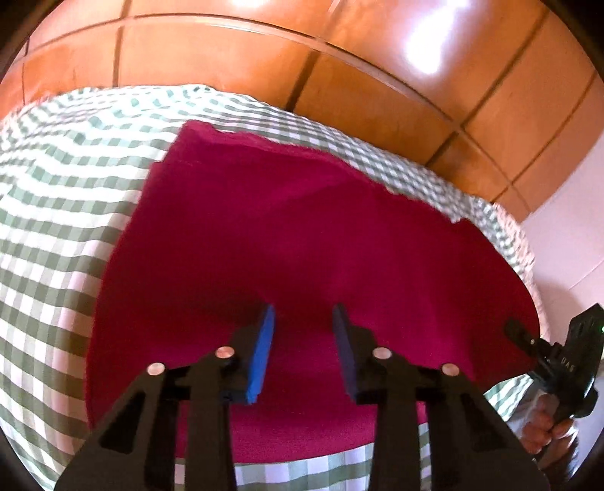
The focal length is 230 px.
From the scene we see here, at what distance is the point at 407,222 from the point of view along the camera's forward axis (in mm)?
215

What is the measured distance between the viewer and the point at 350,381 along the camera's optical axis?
7.5 cm

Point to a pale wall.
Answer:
(577, 227)

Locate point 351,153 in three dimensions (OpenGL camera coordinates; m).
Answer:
(0.078, 0.149, -0.320)

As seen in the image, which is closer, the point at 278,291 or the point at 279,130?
the point at 278,291

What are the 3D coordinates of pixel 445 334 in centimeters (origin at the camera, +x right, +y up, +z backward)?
(12.2, -6.9, -15.6)

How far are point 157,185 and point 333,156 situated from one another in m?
0.169

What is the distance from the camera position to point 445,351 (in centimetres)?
14.7

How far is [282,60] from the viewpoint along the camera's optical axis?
309mm

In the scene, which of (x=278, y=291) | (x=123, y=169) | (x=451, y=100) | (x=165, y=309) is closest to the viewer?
(x=165, y=309)

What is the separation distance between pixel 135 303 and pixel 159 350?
28 mm

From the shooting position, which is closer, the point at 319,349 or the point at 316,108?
the point at 319,349

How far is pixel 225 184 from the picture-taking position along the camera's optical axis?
0.521 feet

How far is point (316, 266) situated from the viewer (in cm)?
14.8

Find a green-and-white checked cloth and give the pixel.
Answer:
[63, 210]

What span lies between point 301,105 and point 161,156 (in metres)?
0.315

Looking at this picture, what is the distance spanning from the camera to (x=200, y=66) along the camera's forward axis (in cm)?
29.5

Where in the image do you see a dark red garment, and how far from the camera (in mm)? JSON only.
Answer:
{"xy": [302, 242], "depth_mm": 154}

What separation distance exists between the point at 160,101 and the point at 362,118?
0.384m

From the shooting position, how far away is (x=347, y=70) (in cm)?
32.6
